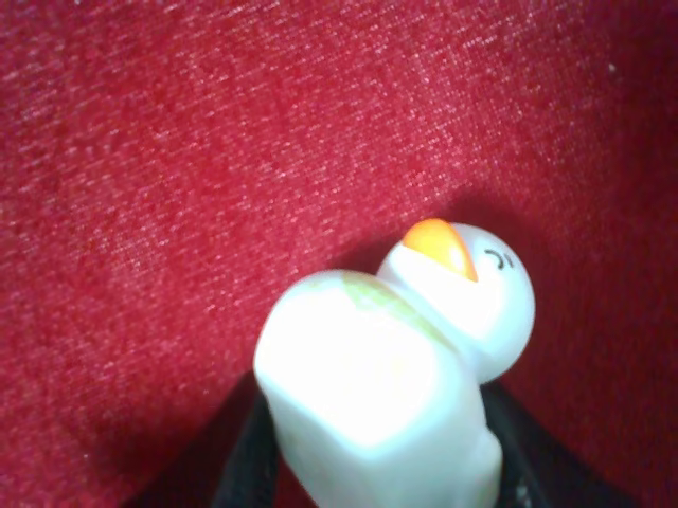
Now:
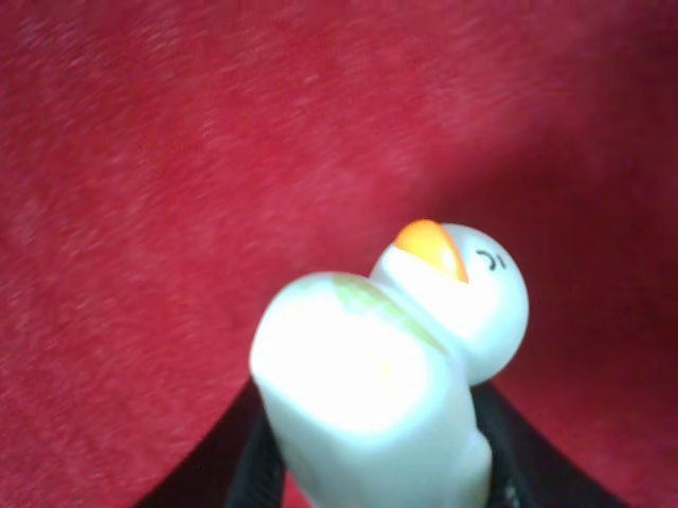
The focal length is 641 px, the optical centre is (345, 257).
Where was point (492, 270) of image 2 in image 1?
moved
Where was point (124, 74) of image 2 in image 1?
[320, 36]
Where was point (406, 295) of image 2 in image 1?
moved
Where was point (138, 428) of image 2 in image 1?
out of view
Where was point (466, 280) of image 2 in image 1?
moved
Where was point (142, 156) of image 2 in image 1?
[329, 168]
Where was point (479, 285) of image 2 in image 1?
moved
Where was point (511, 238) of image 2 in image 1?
out of view
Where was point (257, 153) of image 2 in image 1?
[507, 178]
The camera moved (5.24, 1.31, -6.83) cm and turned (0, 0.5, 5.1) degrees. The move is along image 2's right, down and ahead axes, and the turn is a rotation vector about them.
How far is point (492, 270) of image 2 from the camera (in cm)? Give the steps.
In image 1: it moved, so can't triangulate
Depth by eye ≈ 10.4 cm
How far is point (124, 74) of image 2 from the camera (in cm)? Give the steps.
In image 1: (320, 36)
Lens distortion: small
With the camera's turn undone = (320, 36) rotated by (0, -0.5, -5.1) degrees = (295, 39)
Disparity in x = 295 - 124 = 171 px
Pixels from centre = 295 - 345 = -50 px
Depth = (focal length * move right - pixels from centre * move ahead) / disparity = (641 * 5.24 - (-50) * (-6.83)) / 171 = (3358.84 - 341.5) / 171 = 3017.34 / 171 = 17.6 cm
